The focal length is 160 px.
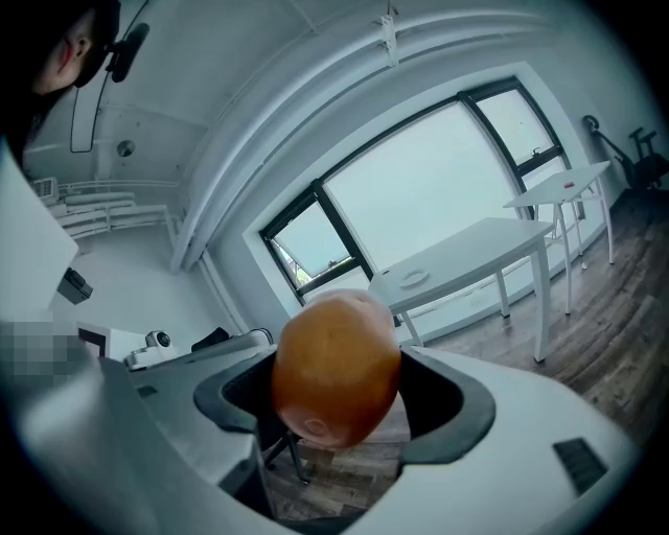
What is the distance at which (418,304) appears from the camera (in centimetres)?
59.9

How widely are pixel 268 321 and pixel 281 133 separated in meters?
1.768

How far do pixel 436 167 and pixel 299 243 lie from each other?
1.450m

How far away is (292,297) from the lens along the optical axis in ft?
5.356

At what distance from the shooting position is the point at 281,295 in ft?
5.062

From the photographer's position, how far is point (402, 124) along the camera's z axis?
1.007 meters

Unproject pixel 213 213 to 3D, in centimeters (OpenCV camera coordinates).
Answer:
(-112.3, -48.5, 119.7)

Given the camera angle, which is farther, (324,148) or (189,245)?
(189,245)

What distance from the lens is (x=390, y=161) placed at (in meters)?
1.178

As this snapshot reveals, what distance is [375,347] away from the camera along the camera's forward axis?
82mm

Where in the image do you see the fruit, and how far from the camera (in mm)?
[337, 368], 75 mm

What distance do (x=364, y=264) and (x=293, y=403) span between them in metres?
1.369

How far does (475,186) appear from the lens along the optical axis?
100.7 cm

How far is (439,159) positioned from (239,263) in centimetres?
216.1

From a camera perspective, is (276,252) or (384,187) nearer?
(384,187)

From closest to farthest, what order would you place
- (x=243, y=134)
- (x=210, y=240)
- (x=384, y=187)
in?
(x=243, y=134)
(x=384, y=187)
(x=210, y=240)

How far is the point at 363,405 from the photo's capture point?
0.070 metres

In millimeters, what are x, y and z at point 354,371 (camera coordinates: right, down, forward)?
(10, 56, 74)
